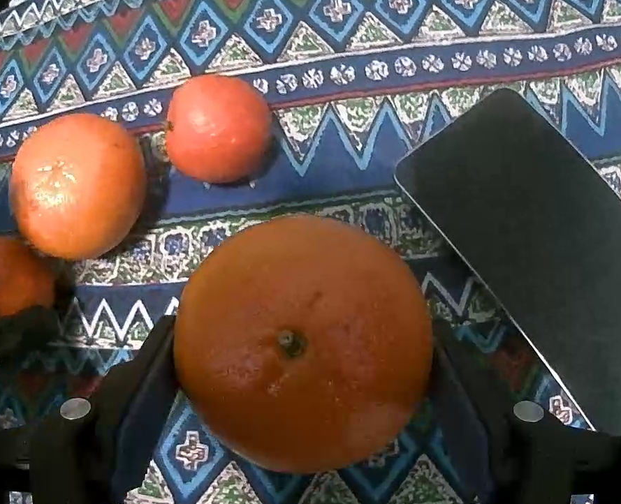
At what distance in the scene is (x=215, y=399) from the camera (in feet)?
0.289

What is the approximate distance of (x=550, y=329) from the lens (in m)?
0.144

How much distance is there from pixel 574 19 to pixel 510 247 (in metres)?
0.139

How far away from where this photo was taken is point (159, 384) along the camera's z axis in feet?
0.298

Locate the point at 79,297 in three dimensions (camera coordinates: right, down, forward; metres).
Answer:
(-0.111, 0.024, 0.187)

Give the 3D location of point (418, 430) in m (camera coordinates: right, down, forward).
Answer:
(0.040, 0.067, 0.148)

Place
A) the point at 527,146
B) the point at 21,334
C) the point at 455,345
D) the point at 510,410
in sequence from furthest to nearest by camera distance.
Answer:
the point at 527,146, the point at 21,334, the point at 455,345, the point at 510,410

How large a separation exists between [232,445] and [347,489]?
72mm

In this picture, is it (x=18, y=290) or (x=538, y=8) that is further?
(x=538, y=8)

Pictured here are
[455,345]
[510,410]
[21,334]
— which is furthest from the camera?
[21,334]

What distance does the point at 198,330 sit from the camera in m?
0.092

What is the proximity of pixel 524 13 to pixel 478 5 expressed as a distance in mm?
27

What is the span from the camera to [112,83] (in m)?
0.214

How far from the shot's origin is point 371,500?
0.139m

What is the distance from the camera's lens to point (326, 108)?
7.63 inches

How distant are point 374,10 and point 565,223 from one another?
0.142 metres

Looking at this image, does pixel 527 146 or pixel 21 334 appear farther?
pixel 527 146

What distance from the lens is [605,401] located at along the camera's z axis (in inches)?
5.15

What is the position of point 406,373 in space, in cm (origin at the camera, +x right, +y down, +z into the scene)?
(2.1, 2.7, 9.0)

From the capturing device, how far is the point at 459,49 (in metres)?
0.188

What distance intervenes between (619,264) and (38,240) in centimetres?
24.0

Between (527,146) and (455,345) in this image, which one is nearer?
(455,345)

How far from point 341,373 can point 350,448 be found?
0.021m
